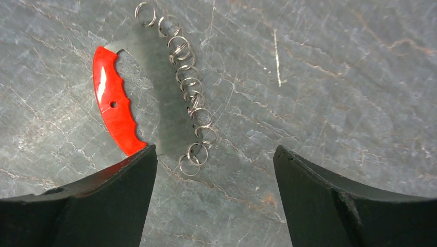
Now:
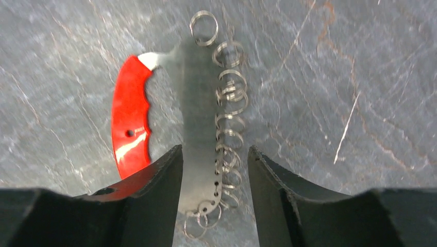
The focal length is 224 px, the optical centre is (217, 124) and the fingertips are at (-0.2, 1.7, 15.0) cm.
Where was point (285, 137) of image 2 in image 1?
[234, 76]
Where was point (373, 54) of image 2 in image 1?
[272, 1]
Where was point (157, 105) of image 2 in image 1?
[129, 79]
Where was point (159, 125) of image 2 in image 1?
[135, 94]
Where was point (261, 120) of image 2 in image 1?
[210, 68]
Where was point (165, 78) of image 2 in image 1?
[128, 58]
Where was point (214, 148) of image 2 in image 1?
[182, 99]
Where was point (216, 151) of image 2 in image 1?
[185, 100]
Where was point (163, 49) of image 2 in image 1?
[121, 38]
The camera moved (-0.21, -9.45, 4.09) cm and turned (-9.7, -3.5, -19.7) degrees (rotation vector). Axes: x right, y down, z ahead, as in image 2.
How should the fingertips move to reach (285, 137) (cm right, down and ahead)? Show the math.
Same point in image 1: (234, 76)
Lens distortion: small
With the camera's turn undone = (234, 76) rotated by (9.7, 3.5, 19.7) degrees = (272, 46)
Disparity in y = 46 - 137 = -91 px
Pixels from centre = 46 - 124 = -78 px
Depth = (focal length · move down - pixels from centre · move ahead) / disparity = (224 · (-9.45) - (-78) · 4.09) / (-91) = (-2116.8 - (-319.02)) / (-91) = -1797.78 / (-91) = 19.8 cm
Right of the camera = (x - centre x) · depth / focal length = (285 - 217) · 19.8 / 224 = 6.0 cm
Down from the camera = (y - centre y) · depth / focal length = (137 - 124) · 19.8 / 224 = 1.1 cm
From the fingertips = (right, down, depth) - fingertips = (6.0, 1.1, 19.8) - (-0.2, 1.7, 15.0) = (6.2, -0.6, 4.8) cm
Would the fingertips close on that exact spot? no
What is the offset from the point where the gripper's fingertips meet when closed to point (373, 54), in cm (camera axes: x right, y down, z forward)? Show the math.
Same point in image 1: (272, 1)
Lens distortion: small
With the camera's turn undone = (272, 1) rotated by (9.7, 3.5, 19.7) degrees = (344, -24)
Disparity in y = -24 - 54 = -78 px
Pixels from centre = -24 - 124 = -148 px
Depth = (focal length · move down - pixels from centre · move ahead) / disparity = (224 · (-9.45) - (-148) · 4.09) / (-78) = (-2116.8 - (-605.32)) / (-78) = -1511.48 / (-78) = 19.4 cm
Right of the camera ≈ 13.7 cm
Down from the camera ≈ -6.2 cm
From the fingertips = (right, down, depth) - fingertips = (13.7, -6.2, 19.4) - (-0.2, 1.7, 15.0) = (13.9, -7.9, 4.4) cm
Would the fingertips close on that exact spot? no
